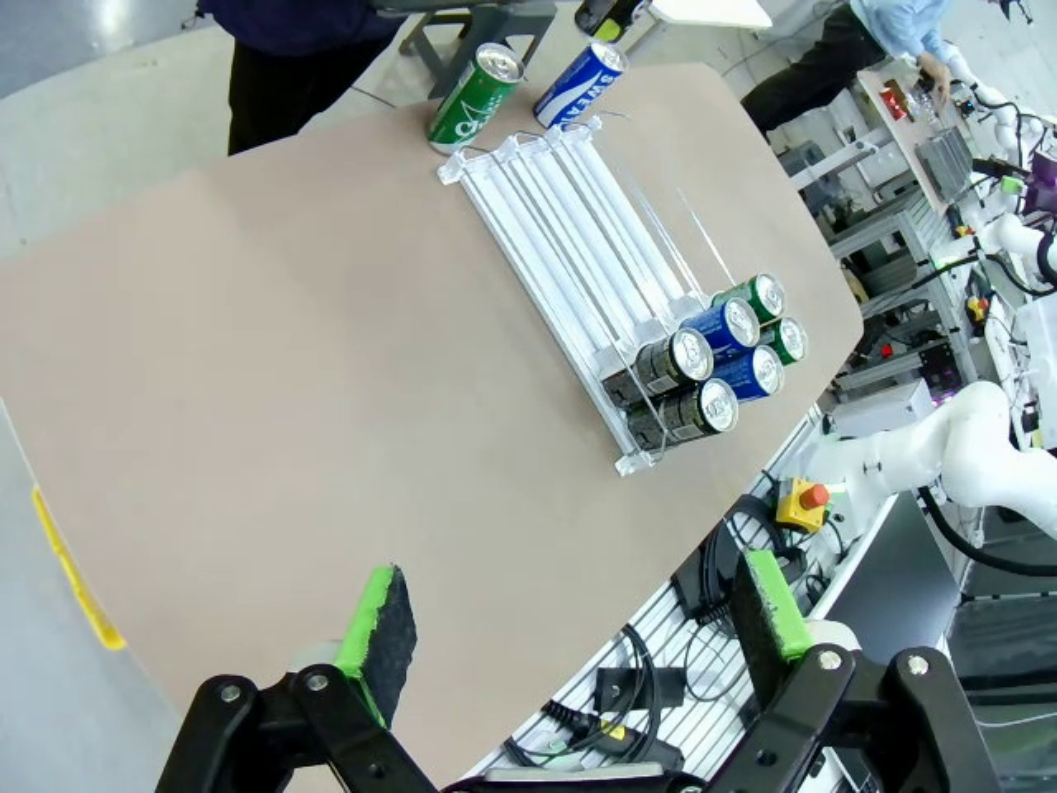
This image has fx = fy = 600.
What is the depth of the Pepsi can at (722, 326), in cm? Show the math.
Physical size ≈ 5.3 cm
Endpoints: (712, 306), (735, 353)
Size in the image = √((735 - 712)² + (353 - 306)²) = 52 px
Distance from the camera = focal length · physical size / size in the image = 600 · 5.3 / 52 = 61.2 cm
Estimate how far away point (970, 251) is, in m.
1.930
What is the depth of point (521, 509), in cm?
55.9
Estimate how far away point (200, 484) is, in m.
0.418
